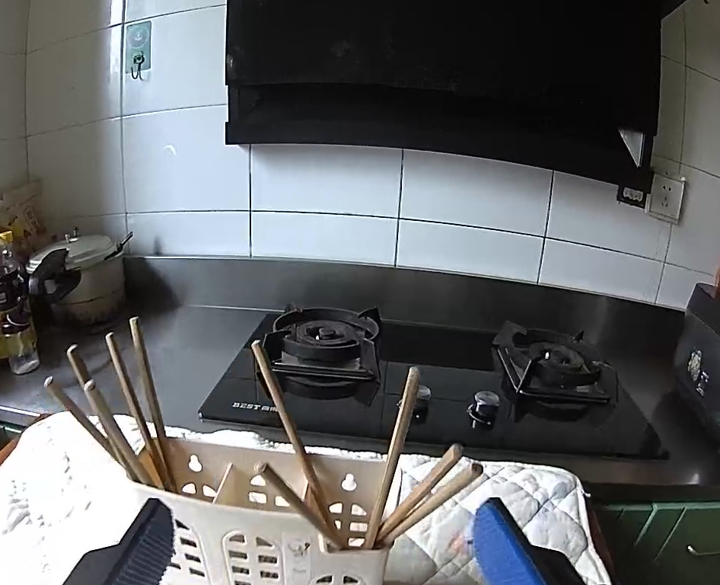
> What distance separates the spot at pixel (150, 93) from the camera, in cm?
96.8
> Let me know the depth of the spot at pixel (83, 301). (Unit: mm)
904
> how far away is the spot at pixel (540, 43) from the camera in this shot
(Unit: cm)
78.9
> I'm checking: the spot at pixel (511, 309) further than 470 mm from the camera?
yes
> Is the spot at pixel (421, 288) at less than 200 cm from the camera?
yes
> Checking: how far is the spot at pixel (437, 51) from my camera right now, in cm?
81.8
